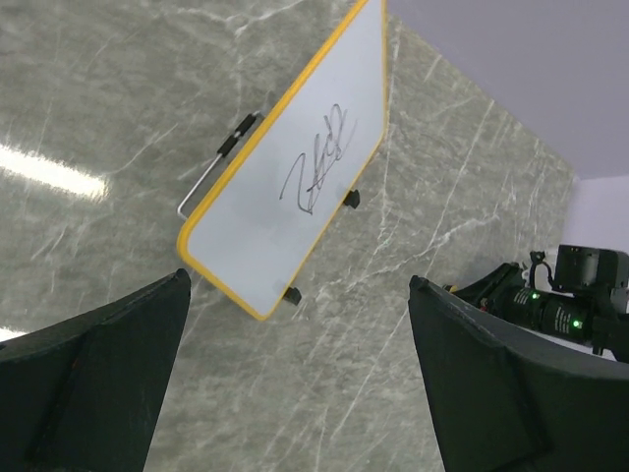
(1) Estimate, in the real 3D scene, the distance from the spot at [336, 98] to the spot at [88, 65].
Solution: approx. 9.2 inches
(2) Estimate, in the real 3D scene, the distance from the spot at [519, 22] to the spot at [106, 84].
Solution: approx. 20.6 inches
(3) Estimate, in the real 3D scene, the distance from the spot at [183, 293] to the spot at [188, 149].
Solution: approx. 11.8 inches
